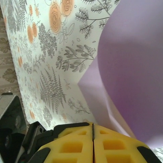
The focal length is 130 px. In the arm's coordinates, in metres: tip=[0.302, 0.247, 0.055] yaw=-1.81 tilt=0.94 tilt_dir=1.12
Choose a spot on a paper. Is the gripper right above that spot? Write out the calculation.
Paper: pixel (151, 61)
Where the gripper would land: (131, 112)
Offset right in the picture ≈ 0.015 m
Offset up in the picture ≈ 0.047 m
Picture right, in the arm's axes = (cos(yaw), sin(yaw)) = (cos(-1.81), sin(-1.81)) = (-0.237, -0.972)
Picture up, in the arm's axes = (-sin(yaw), cos(yaw)) = (0.972, -0.237)
Move = offset right * picture right + offset up * picture up = 0.015 * (-0.237, -0.972) + 0.047 * (0.972, -0.237) = (0.042, -0.026) m
Target = tip + move = (0.302, 0.247) + (0.042, -0.026) = (0.344, 0.221) m
Distance to move = sqrt(0.042^2 + (-0.026)^2) = 0.049 m
Lined up (within 0.02 m)? 0.049 >= 0.02, so no
